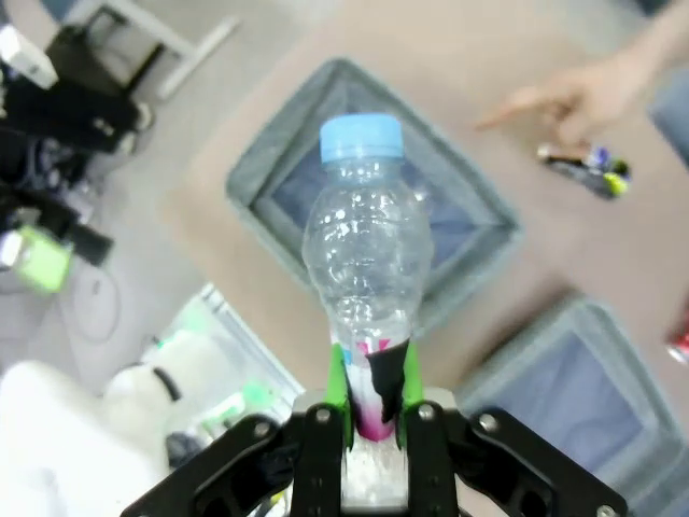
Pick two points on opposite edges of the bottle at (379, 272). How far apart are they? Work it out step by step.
Real span ≈ 4.1 cm
Endpoints: (318, 290), (431, 257)
Apparent span = √((431 - 318)² + (290 - 257)²) = 118 px
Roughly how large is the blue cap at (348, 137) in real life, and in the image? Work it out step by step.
Real span ≈ 3.0 cm
Endpoints: (319, 139), (401, 134)
Apparent span = √((401 - 319)² + (139 - 134)²) = 82 px
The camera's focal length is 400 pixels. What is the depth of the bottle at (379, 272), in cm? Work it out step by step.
Depth = focal length × real span / apparent span = 400 × 4.1 / 118 = 13.9 cm
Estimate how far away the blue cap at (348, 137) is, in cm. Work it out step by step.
Depth = focal length × real span / apparent span = 400 × 3.0 / 82 = 14.6 cm
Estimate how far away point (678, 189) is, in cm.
38.6
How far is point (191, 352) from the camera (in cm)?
60.2
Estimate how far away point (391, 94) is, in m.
0.385
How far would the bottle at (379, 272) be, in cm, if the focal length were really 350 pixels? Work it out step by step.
Depth = focal length × real span / apparent span = 350 × 4.1 / 118 = 12.2 cm
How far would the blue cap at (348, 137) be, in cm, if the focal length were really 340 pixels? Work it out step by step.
Depth = focal length × real span / apparent span = 340 × 3.0 / 82 = 12.4 cm
